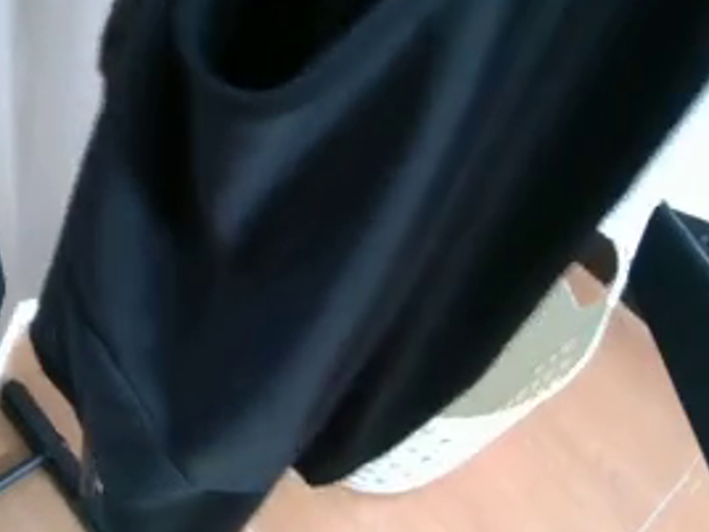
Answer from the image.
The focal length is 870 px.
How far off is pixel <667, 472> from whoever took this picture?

142.9 centimetres.

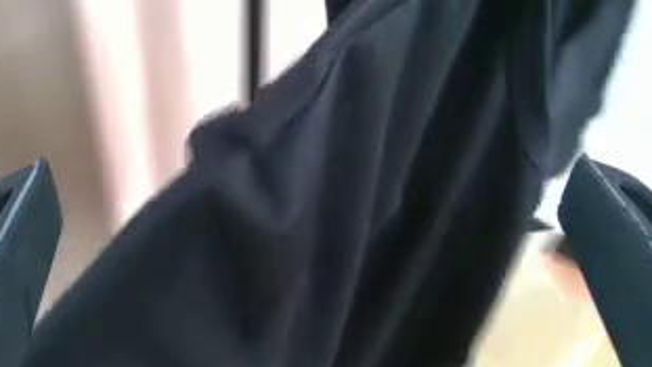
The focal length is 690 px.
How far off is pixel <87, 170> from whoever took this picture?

83.4 centimetres.

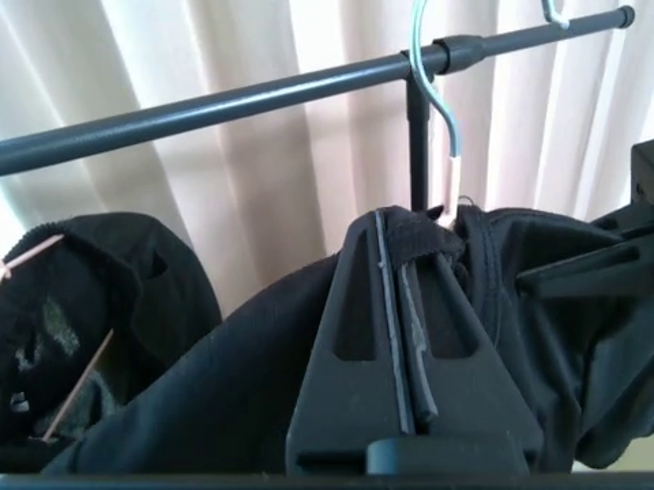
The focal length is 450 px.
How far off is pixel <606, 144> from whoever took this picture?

84.7 centimetres.

